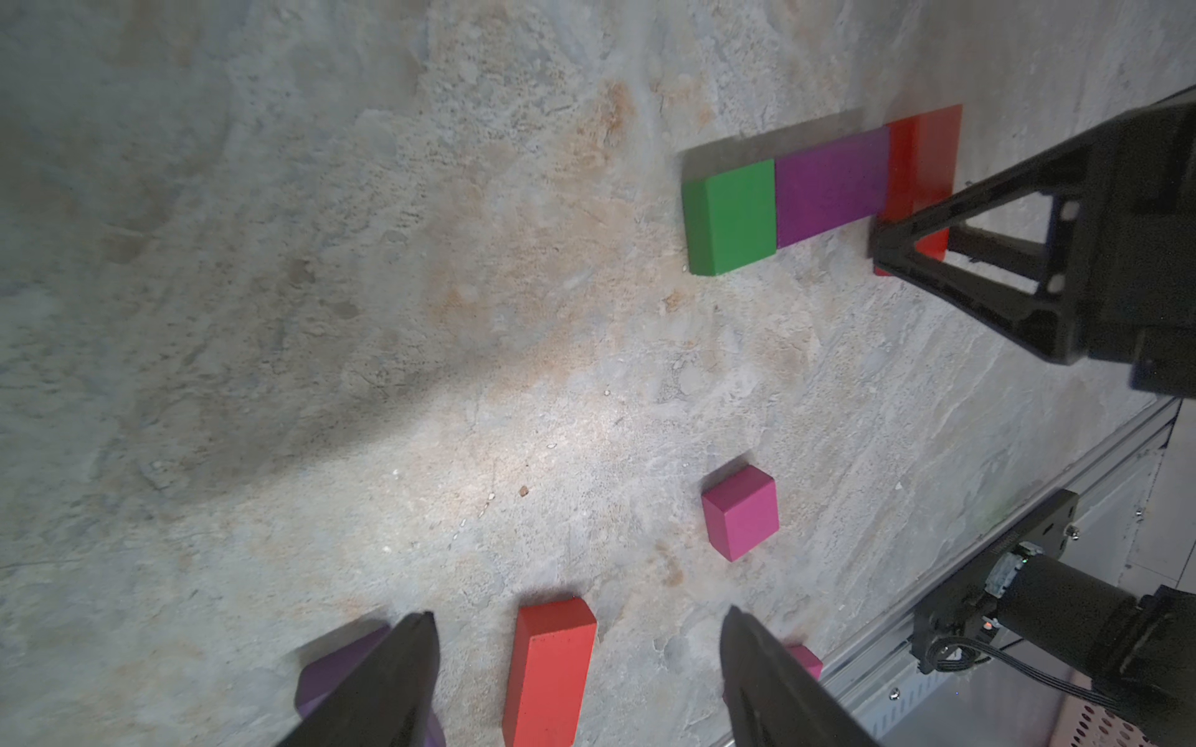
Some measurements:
| measured distance the purple block at (832, 180) to the green block at (729, 203) | 4.8 cm |
| estimated depth of the purple block at (832, 180) | 15.3 cm |
| the green block at (729, 203) z-depth | 13.8 cm |
| the green block at (729, 203) grip opening | 3.2 cm |
